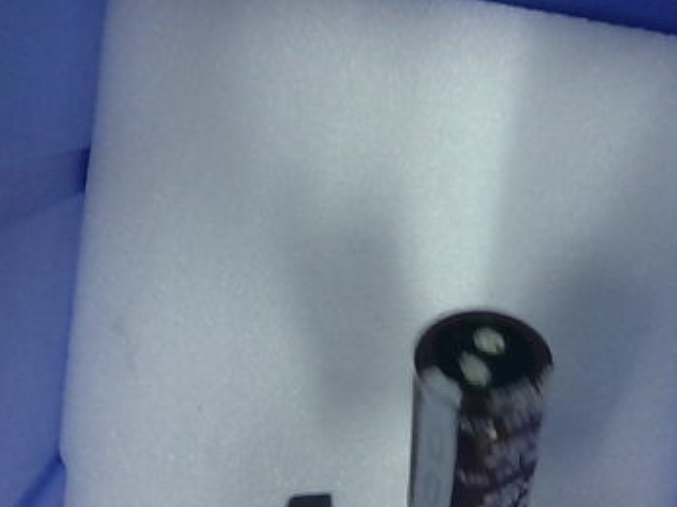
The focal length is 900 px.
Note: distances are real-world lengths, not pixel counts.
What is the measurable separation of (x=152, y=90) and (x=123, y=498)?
0.104m

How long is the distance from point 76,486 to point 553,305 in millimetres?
130

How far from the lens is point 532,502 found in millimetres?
243

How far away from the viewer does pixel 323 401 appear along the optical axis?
237 millimetres

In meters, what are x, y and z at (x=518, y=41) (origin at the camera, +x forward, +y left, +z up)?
(0.222, -0.045, 0.054)

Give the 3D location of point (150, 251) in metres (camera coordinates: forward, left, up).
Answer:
(0.231, 0.046, 0.001)

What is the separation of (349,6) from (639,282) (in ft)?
0.343

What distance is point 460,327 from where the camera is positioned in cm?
19.3

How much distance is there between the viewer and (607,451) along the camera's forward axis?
241mm

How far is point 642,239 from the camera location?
0.231m

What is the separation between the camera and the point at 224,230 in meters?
0.230

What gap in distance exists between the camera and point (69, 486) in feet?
0.792

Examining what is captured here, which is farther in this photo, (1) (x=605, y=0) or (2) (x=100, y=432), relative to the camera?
(2) (x=100, y=432)

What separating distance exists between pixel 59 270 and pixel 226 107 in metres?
0.055

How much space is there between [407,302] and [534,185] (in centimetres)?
4.5

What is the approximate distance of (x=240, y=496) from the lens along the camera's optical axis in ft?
0.791

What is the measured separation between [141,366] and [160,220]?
3.7cm

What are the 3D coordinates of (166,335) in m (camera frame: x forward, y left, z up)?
(0.234, 0.043, -0.020)

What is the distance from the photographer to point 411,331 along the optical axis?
0.768 ft
